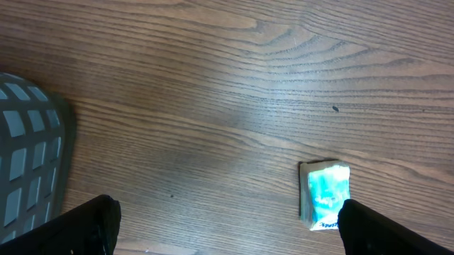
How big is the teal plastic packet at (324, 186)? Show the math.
True span ~ 7.5 cm
Edges: (324, 161), (324, 229)
Span in pixels = 229 - 161 = 68 px
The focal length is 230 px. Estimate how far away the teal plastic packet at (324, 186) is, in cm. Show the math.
Depth = focal length * true span / span in pixels = 230 * 7.5 / 68 = 25.4 cm
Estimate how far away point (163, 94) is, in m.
0.26
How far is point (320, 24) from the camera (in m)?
0.25
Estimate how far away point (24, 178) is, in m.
0.18
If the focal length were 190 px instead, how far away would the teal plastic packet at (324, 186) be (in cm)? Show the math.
Depth = focal length * true span / span in pixels = 190 * 7.5 / 68 = 21.0 cm
